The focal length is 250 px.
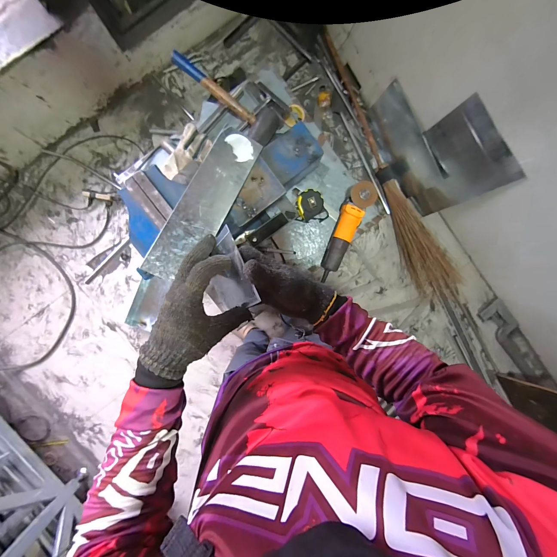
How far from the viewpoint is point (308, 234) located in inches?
31.27

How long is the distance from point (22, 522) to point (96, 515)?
145.2cm

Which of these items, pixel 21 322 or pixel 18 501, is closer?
pixel 18 501

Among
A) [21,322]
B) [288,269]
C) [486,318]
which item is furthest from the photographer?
[486,318]

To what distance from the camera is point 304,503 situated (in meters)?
0.193

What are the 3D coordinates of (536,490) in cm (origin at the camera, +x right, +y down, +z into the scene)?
(16.2, 13.3, 15.4)

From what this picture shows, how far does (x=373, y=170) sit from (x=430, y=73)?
0.419 metres

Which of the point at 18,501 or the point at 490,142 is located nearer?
the point at 490,142

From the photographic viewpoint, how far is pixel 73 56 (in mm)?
956

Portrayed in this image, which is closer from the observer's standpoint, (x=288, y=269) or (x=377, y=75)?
(x=288, y=269)

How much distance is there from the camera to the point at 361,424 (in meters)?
0.253

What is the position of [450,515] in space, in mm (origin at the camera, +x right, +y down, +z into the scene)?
(113, 156, 161)

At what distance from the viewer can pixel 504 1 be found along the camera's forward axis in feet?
2.280

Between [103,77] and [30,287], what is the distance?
1.070 m

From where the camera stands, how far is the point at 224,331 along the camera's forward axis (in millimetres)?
328

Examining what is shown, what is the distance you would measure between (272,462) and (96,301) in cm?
140.4

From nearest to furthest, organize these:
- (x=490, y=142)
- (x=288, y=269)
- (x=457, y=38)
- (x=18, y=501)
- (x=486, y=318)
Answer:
(x=288, y=269) → (x=457, y=38) → (x=490, y=142) → (x=18, y=501) → (x=486, y=318)

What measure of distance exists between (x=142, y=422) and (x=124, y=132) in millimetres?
1431

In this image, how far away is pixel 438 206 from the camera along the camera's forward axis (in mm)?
1268

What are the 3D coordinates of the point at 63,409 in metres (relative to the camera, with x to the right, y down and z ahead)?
(-1.129, 0.689, 1.287)

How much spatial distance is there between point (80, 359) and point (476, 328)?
2.184 m

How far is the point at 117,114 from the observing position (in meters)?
1.209

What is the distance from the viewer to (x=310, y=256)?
80.1 centimetres
